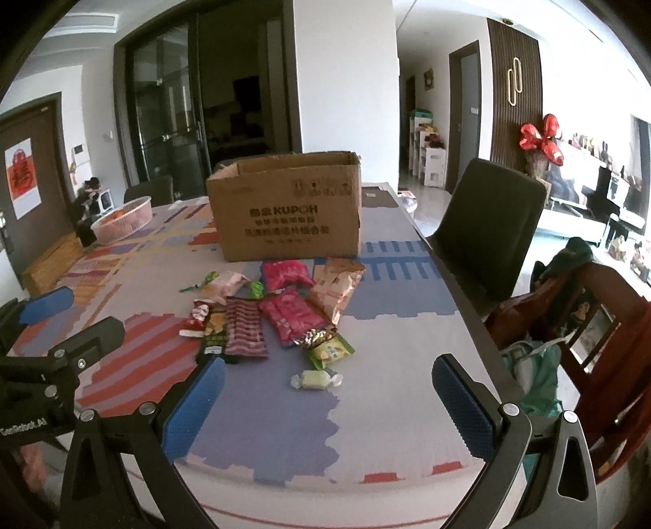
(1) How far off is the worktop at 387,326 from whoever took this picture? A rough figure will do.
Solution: 28 centimetres.
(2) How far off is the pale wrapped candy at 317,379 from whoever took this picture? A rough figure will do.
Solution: 22 centimetres.
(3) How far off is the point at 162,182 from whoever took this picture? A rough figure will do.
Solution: 86 centimetres.
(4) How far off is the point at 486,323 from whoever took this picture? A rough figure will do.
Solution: 36 centimetres.
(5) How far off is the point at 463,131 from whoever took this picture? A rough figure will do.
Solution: 267 centimetres.
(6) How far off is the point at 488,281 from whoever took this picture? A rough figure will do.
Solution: 64 centimetres.
